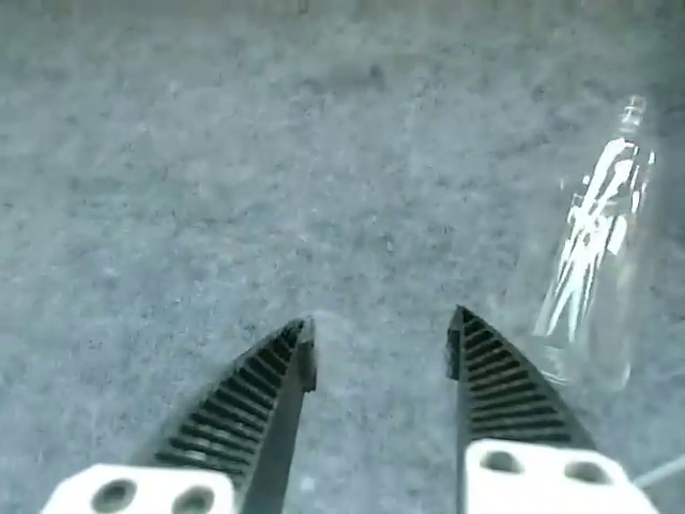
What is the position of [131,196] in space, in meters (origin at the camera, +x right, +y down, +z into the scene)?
(-0.103, -0.029, 0.238)

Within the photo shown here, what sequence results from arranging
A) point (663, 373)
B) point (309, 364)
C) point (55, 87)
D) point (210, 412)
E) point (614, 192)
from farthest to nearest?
point (55, 87) > point (614, 192) > point (663, 373) > point (309, 364) > point (210, 412)

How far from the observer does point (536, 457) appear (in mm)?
76

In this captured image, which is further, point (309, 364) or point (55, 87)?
point (55, 87)

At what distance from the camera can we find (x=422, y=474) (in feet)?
0.552

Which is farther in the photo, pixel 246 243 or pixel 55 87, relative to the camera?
pixel 55 87

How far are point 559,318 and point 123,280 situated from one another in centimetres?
18.5

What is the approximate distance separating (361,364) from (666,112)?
0.171m

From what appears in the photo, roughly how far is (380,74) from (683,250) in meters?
0.154

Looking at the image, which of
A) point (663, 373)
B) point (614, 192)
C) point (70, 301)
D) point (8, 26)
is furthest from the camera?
point (8, 26)

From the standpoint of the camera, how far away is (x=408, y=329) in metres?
0.190

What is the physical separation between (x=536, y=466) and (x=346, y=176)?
16.6cm

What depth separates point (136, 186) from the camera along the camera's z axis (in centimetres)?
24.0

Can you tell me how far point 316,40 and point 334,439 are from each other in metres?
0.201

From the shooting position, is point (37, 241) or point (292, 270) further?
point (37, 241)

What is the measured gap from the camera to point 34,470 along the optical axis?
19.0 centimetres

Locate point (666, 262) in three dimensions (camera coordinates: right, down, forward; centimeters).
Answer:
(12.3, 0.3, 18.5)

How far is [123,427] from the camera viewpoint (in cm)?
19.2

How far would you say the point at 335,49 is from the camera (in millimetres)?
255

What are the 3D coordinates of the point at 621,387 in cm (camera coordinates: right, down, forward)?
(9.8, 4.6, 17.0)

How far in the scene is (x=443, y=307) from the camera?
191 mm

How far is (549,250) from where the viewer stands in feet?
0.635

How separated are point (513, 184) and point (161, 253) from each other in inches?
6.28
